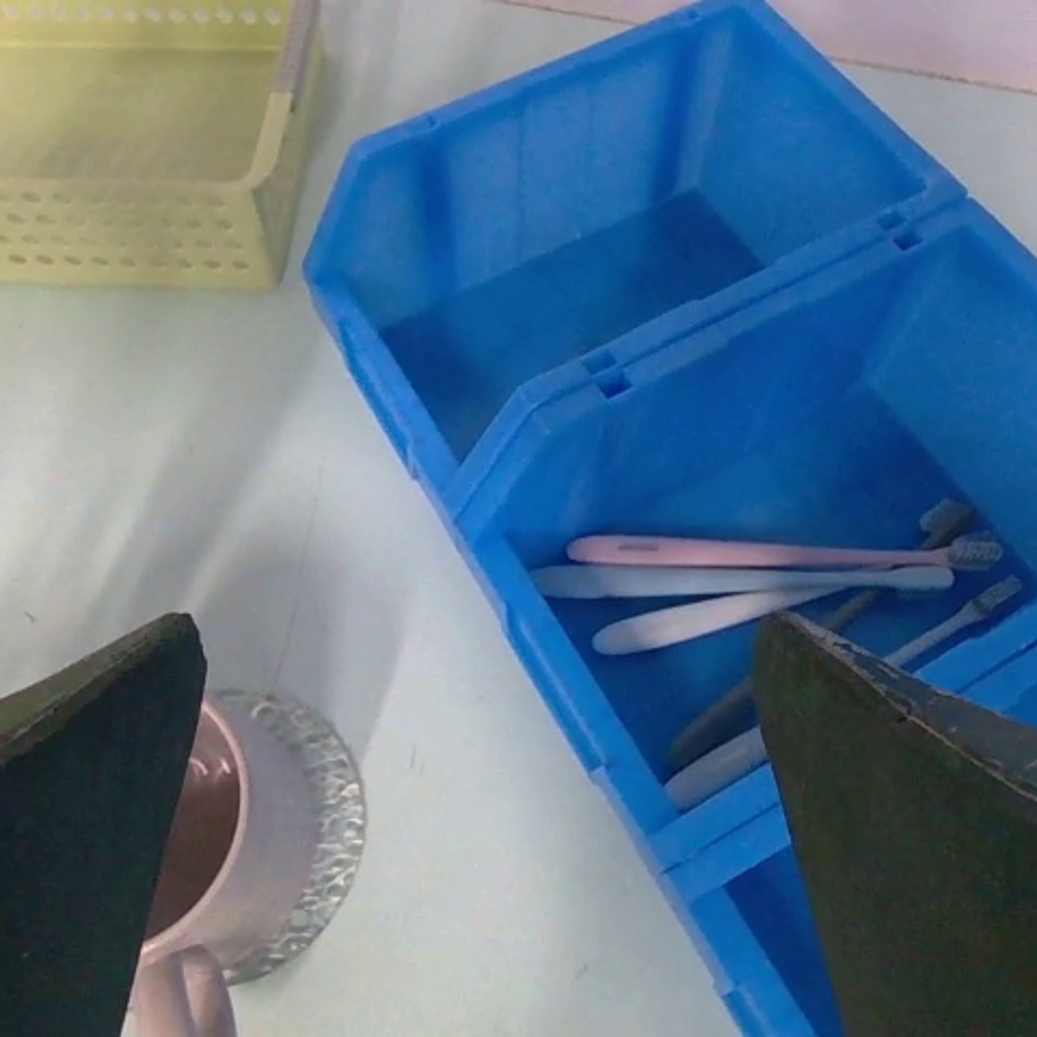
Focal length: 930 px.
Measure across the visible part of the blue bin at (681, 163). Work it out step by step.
Physical size ≈ 24.2 cm
Edges: (348, 361), (827, 64)
Size in the image = √((827 - 348)² + (361 - 64)²) = 564 px
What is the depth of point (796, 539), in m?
0.420
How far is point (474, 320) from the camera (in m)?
0.477
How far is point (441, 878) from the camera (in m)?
0.366
